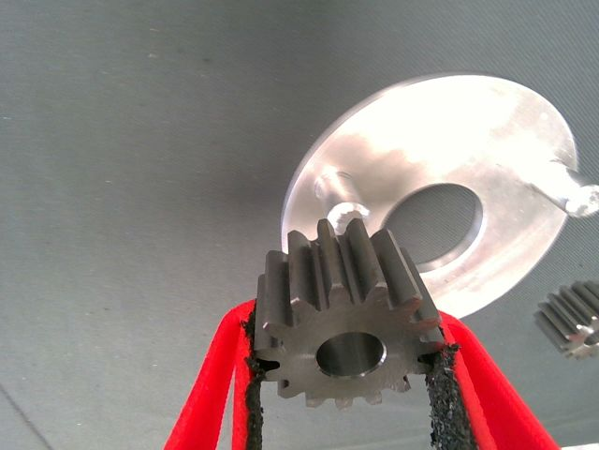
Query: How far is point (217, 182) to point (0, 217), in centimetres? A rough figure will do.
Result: Just about 8 cm.
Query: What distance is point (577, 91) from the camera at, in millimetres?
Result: Around 144 mm.
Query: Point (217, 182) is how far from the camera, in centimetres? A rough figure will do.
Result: 14 cm or so.
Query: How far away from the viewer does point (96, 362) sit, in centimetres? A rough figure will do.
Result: 19 cm or so.
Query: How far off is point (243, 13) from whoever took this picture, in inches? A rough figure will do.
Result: I'd estimate 4 in.
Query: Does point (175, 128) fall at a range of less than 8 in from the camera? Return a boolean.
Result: true
